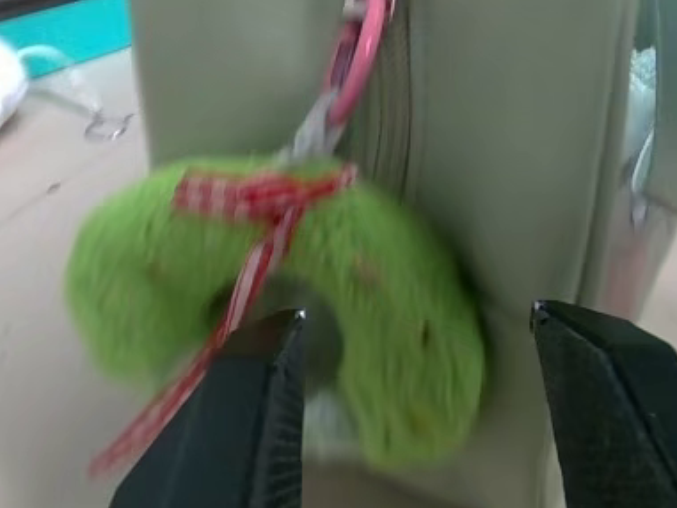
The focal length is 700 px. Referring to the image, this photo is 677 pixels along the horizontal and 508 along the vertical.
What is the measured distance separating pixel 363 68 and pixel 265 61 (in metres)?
0.020

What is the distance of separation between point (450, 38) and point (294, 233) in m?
0.041

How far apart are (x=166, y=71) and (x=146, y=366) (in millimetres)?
56

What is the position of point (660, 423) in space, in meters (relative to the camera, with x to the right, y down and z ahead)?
(0.031, 0.016, 0.066)

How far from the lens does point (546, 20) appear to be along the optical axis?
4.04 inches

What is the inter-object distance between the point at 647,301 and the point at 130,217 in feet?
0.595

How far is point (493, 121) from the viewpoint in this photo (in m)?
0.110

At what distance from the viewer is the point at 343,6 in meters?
0.122

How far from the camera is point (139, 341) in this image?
129mm

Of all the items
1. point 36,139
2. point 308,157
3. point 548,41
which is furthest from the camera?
point 36,139

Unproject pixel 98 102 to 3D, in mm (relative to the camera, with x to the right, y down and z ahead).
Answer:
(-125, -79, 373)

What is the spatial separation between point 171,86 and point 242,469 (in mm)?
92

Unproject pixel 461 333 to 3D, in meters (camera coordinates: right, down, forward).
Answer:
(0.021, 0.014, 0.119)

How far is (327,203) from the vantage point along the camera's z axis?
0.396ft

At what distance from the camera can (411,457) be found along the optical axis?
0.121 metres

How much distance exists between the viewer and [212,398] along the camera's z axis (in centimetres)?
7.3

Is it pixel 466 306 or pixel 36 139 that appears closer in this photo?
pixel 466 306

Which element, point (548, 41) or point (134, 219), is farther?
point (134, 219)

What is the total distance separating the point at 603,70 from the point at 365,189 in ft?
0.143

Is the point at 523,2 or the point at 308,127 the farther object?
the point at 308,127

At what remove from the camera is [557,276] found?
0.388ft

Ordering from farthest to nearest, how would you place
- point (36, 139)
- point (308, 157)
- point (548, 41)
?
point (36, 139)
point (308, 157)
point (548, 41)

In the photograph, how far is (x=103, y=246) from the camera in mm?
130
